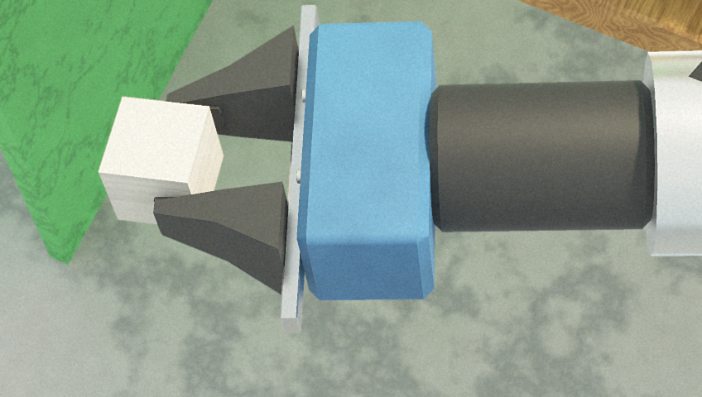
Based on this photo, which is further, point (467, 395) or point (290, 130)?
point (467, 395)

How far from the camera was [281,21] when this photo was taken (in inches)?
68.38

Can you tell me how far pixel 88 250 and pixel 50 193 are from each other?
0.150 meters

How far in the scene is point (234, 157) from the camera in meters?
1.678

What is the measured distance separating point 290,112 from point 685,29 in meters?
0.273

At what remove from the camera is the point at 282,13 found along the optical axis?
1740mm

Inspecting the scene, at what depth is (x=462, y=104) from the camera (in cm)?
58.3

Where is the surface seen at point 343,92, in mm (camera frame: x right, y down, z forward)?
(-3, -37, 595)

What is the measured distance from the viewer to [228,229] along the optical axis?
22.84 inches

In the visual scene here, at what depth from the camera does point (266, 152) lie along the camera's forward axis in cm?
168.0

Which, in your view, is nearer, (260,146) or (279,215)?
(279,215)

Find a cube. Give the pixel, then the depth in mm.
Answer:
[158, 155], 596 mm

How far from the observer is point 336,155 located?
0.582 meters

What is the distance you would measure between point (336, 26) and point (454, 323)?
3.360 ft

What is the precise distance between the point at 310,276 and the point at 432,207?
0.160 feet

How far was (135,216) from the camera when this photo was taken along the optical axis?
2.025 ft

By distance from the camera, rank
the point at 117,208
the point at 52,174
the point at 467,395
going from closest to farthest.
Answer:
the point at 117,208
the point at 52,174
the point at 467,395

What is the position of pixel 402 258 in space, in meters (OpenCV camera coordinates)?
(0.017, 0.020, 0.572)
